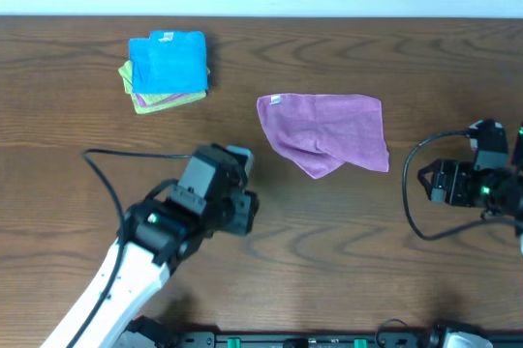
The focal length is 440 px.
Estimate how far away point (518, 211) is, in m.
0.499
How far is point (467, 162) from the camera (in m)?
0.648
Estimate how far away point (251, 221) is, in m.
0.677
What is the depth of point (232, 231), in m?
0.662
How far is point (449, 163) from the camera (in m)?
0.656
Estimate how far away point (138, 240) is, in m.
0.482
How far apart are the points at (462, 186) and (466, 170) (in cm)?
2.3
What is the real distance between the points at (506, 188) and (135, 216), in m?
0.467
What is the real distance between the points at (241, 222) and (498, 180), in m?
0.364
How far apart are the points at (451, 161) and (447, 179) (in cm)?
2.6
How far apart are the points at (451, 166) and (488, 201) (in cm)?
7.6
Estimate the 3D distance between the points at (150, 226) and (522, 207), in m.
0.416
